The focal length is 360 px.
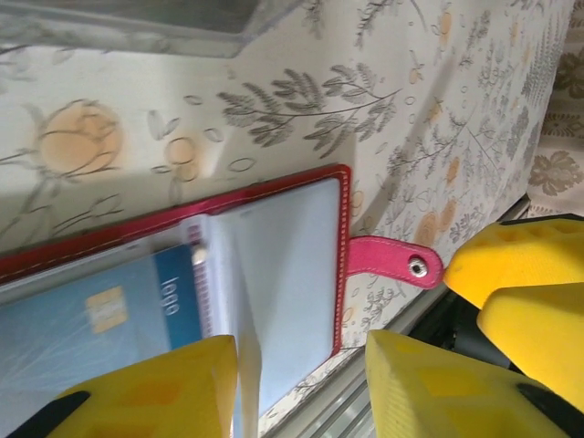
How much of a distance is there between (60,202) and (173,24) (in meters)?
0.053

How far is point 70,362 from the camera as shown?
0.086m

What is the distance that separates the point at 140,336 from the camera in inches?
3.90

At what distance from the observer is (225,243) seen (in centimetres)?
11.2

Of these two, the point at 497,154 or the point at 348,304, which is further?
the point at 497,154

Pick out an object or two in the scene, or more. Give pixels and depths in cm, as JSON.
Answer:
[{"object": "blue card", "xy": [100, 311], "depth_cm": 8.8}]

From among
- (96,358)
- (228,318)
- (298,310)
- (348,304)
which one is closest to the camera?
(96,358)

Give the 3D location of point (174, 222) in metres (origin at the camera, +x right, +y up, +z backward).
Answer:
(-0.035, -0.001, -0.103)

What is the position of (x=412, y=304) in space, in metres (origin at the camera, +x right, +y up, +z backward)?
(0.095, -0.069, -0.287)

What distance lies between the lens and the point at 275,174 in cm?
13.3

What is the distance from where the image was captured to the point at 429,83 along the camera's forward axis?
0.667 feet

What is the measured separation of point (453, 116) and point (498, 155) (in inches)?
5.70

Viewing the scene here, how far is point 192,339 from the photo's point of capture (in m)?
0.113

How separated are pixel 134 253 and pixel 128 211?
12 mm

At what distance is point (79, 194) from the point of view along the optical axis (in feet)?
0.281

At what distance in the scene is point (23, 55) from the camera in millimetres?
71

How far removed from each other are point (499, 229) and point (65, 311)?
157mm

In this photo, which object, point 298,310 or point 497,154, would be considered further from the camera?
point 497,154
